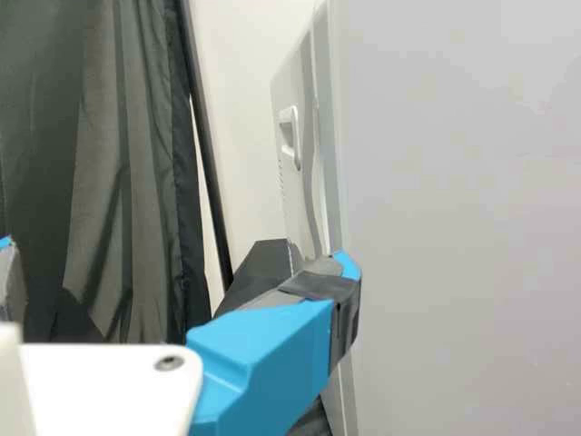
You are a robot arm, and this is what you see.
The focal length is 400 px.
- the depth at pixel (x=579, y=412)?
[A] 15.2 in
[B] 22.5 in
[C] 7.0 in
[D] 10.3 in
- [D] 10.3 in
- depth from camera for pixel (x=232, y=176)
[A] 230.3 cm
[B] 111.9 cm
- [B] 111.9 cm
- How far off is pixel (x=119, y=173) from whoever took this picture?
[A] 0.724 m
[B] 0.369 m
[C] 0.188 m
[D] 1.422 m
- [A] 0.724 m
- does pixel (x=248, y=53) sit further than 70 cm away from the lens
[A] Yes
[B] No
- [A] Yes
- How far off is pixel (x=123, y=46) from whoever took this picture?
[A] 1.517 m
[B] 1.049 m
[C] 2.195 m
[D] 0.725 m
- [D] 0.725 m
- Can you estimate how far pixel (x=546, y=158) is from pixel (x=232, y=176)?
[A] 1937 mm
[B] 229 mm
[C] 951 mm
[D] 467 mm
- [C] 951 mm
